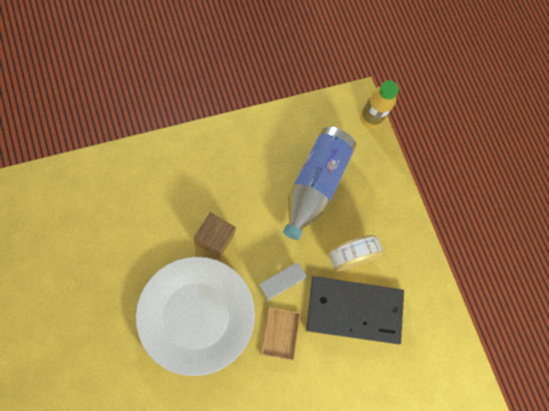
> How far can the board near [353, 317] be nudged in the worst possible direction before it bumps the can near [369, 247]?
Roughly 14mm.
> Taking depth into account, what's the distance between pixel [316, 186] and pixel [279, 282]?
Roughly 170mm.
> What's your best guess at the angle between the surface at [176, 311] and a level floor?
Roughly 0°.
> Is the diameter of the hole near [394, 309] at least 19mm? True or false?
False.
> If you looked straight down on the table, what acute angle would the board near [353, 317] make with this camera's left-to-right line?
Roughly 7°.
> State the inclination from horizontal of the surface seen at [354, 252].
Roughly 20°.
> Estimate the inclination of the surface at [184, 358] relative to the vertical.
Roughly 63°.
